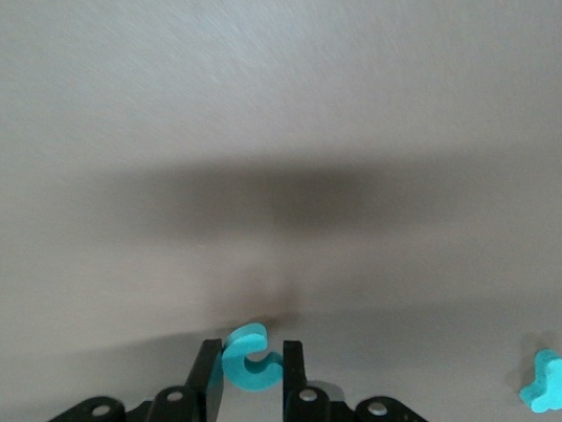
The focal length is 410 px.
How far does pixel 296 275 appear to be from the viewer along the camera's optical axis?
162 millimetres

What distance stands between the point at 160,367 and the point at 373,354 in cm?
9.0

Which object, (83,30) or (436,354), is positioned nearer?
(83,30)

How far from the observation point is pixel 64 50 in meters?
0.14

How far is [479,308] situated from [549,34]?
107 millimetres

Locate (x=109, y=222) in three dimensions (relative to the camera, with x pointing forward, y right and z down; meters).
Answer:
(0.154, -0.066, 0.004)

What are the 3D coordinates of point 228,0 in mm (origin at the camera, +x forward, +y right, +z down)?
(137, -18, -71)

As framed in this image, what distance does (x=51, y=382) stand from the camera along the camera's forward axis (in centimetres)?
17.0

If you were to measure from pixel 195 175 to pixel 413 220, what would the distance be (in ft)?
0.28

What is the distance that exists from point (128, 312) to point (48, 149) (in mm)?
70

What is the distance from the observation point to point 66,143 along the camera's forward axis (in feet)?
0.48

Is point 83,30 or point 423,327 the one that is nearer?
point 83,30

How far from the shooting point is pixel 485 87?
0.15 metres

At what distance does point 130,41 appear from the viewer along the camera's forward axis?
0.14m

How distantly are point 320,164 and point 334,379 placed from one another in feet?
0.30

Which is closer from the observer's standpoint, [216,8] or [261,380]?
[216,8]

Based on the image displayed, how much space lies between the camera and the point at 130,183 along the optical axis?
0.494ft

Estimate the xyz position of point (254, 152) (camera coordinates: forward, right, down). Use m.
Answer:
(0.150, -0.010, -0.022)

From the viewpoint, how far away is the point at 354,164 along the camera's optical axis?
5.99 inches

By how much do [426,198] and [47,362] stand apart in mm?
169

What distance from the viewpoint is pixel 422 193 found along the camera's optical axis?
15.6 centimetres
